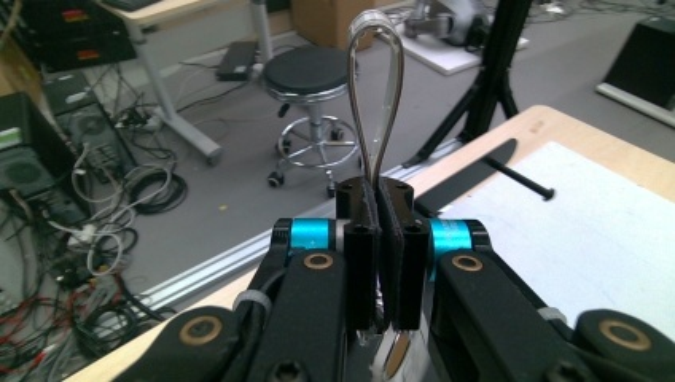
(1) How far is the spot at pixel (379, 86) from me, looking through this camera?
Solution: 1914 millimetres
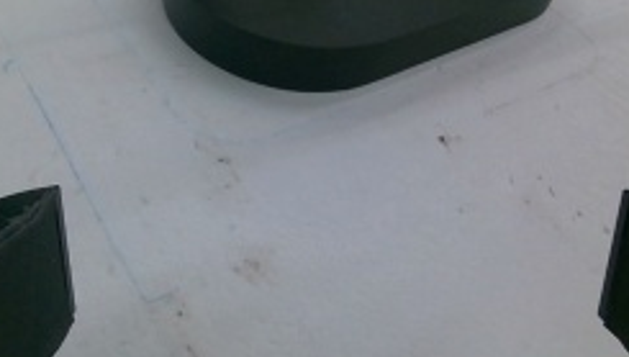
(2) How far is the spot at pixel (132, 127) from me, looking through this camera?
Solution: 248 millimetres
